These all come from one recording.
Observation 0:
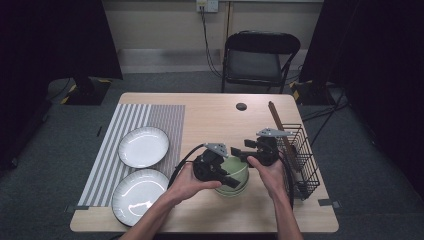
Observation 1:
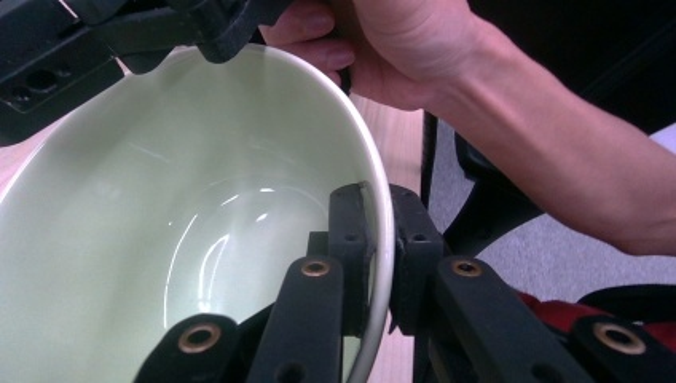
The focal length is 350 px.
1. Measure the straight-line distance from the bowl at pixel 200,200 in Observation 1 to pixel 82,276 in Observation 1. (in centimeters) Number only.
5.9
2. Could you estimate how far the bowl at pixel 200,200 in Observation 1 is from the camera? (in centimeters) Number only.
17.6
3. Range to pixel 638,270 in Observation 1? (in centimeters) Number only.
122.0
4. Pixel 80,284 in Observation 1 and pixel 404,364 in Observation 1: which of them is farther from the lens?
pixel 404,364 in Observation 1
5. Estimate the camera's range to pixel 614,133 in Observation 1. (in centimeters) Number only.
20.7
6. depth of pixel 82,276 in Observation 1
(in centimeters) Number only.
13.7
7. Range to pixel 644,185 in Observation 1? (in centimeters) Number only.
21.9
